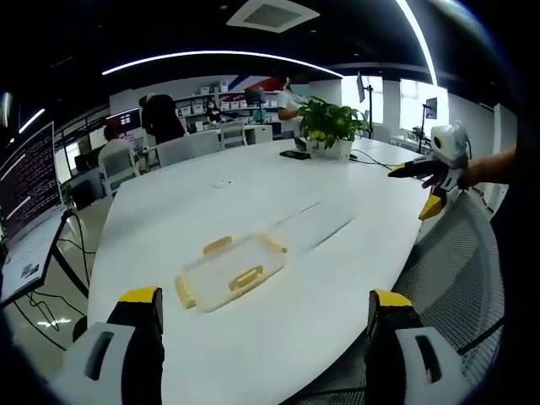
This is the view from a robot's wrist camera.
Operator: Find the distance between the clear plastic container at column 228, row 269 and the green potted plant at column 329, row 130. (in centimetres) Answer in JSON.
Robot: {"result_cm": 79.7}
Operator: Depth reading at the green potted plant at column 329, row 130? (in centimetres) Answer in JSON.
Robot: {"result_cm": 78.9}
